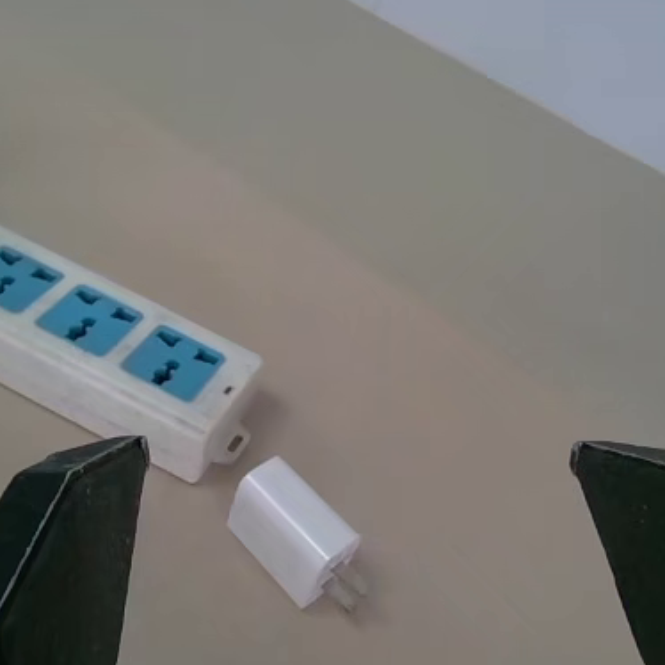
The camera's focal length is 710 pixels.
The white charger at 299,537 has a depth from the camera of 10.1 inches.
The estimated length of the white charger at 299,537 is 2.7 inches.
